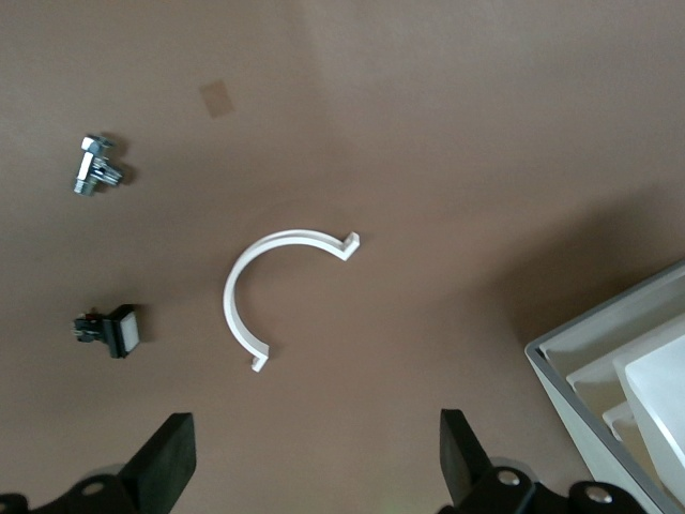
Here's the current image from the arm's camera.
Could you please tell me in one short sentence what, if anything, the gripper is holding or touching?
The gripper does not appear to be holding or touching anything.
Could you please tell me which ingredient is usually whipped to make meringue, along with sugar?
Egg whites
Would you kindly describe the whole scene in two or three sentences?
A plain brownish surface is seen from above, with a curved white piece near the middle and two small objects to its left, one of shiny metal and one black with a pale end. A grey-rimmed bin with white pieces inside sits at the right edge. Two dark gripper fingers reach in from the bottom.
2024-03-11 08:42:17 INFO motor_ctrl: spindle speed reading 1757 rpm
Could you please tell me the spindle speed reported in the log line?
1757 rpm
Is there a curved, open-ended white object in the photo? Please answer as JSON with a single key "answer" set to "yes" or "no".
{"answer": "yes"}
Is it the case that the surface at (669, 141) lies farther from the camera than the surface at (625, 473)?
yes
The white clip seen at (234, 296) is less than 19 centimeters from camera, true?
no
